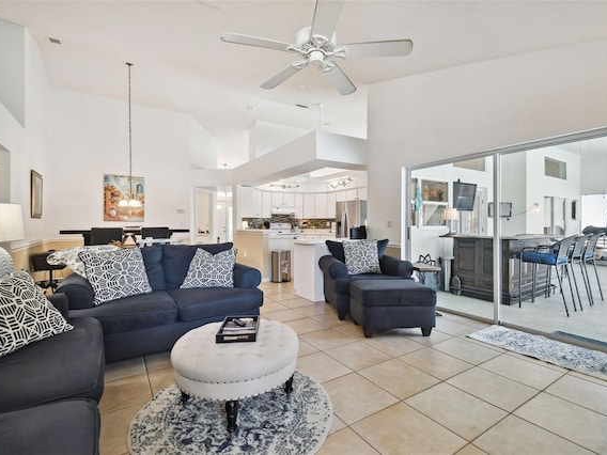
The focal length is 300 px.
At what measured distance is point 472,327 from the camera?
11.3ft

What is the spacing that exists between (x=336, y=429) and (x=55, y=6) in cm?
528

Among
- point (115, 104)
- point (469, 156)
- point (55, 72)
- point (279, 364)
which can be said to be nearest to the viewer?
point (279, 364)

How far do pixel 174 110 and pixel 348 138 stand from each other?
16.3 feet

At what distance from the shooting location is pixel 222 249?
12.1 ft

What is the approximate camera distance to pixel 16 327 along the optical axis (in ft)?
5.65

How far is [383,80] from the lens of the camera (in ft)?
15.3

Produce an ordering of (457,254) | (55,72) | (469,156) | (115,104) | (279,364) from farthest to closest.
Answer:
(115,104)
(55,72)
(457,254)
(469,156)
(279,364)

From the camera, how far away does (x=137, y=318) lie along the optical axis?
253 cm

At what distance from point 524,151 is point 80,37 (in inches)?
238

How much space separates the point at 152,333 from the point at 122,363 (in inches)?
16.4

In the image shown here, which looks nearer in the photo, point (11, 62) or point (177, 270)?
point (177, 270)

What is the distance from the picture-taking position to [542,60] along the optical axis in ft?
9.76

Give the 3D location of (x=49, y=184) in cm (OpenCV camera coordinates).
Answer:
(-511, -87, 622)

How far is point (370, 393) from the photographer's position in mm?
2121

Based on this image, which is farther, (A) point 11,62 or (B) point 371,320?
(A) point 11,62

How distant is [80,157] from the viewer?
6601 millimetres

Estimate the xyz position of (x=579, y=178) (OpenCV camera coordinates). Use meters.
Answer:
(2.97, -0.52, 3.16)

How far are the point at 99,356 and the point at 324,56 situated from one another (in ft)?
9.60

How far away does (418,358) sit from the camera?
266 centimetres

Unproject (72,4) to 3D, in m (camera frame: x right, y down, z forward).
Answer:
(-2.67, -2.58, 3.56)

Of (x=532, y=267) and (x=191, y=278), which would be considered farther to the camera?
(x=532, y=267)

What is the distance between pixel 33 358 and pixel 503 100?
4.53m
